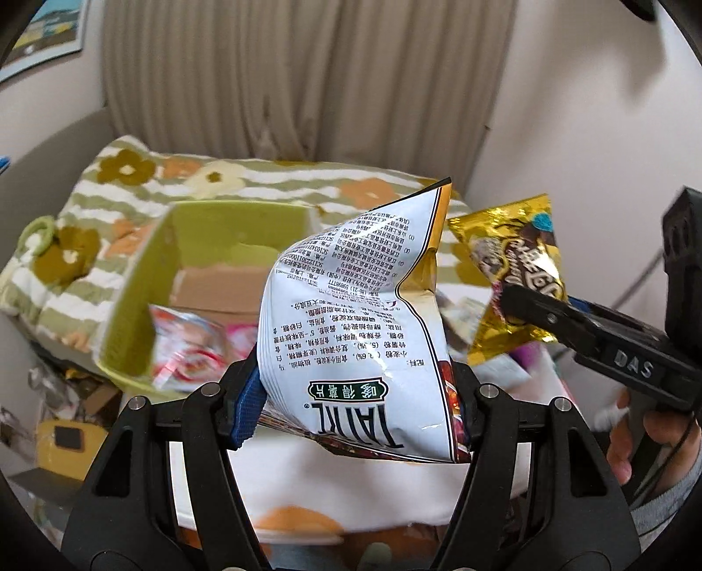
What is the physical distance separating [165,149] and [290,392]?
1436 mm

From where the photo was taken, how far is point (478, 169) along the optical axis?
45.87 inches

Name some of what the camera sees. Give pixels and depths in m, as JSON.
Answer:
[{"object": "green box", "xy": [145, 281], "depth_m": 0.260}, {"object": "bed", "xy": [263, 180], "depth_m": 0.953}, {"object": "white chip bag", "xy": [356, 334], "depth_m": 0.084}]

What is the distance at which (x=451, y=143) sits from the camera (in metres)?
1.165

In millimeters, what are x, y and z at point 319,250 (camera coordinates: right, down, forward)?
(-12, -8, 100)

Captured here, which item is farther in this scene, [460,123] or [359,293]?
[460,123]

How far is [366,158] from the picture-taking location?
122.5 centimetres

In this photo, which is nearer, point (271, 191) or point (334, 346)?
point (334, 346)

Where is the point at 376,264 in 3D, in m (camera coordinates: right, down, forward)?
(0.009, -0.003, 0.099)

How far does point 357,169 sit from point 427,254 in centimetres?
110.7

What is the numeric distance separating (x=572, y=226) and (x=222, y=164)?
51.26 inches

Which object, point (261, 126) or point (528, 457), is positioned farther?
point (261, 126)

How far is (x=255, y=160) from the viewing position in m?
1.030

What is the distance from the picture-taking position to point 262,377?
0.089 metres

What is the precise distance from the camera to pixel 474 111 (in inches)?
40.57

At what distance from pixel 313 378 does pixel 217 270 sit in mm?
368

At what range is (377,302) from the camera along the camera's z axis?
0.095 metres

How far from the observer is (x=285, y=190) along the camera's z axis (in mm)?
933
